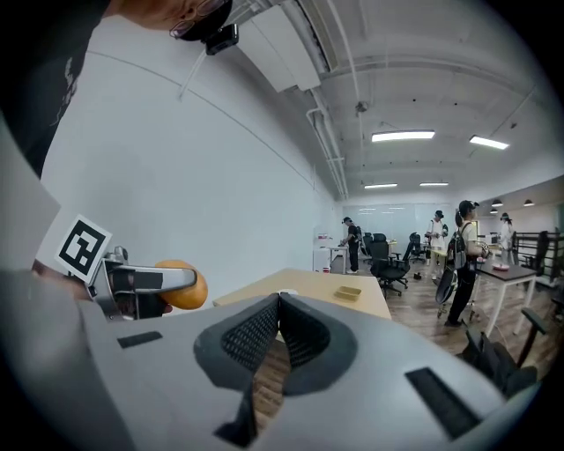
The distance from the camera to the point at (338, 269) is 3.8 meters.
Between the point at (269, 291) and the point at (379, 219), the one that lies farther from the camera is the point at (379, 219).
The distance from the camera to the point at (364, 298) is 0.7 meters.
